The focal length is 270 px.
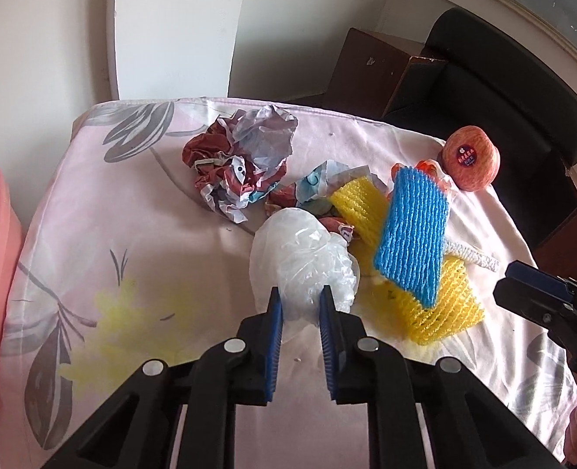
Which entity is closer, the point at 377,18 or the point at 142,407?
the point at 142,407

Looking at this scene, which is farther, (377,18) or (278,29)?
(377,18)

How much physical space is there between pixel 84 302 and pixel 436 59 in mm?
958

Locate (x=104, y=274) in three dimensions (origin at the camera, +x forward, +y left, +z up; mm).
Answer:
(138, 115, -26)

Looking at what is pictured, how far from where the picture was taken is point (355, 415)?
12.5 cm

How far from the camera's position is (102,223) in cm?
15.6

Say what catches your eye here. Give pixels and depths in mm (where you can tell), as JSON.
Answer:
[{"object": "pink flowered cloth", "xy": [129, 215], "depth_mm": 166}, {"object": "dark chair", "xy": [509, 76], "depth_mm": 605}, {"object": "brown cabinet", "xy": [373, 62], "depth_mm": 533}, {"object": "crumpled white plastic bag", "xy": [299, 254], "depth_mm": 117}, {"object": "blue foam net", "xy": [413, 232]}, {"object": "yellow foam net", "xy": [443, 302]}]

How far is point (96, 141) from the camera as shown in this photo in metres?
0.19

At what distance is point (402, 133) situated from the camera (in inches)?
11.35

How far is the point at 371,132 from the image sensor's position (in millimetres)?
274

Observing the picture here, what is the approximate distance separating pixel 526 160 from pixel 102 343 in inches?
45.49

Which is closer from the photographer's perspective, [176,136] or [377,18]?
[176,136]

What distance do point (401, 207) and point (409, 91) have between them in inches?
26.49

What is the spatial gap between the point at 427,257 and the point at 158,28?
0.54 meters

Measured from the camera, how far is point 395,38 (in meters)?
0.63

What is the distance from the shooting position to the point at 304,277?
113 millimetres

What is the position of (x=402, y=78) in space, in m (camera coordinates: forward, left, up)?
(0.520, -0.269, 0.373)

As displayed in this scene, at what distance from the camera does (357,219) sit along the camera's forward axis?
0.528 ft
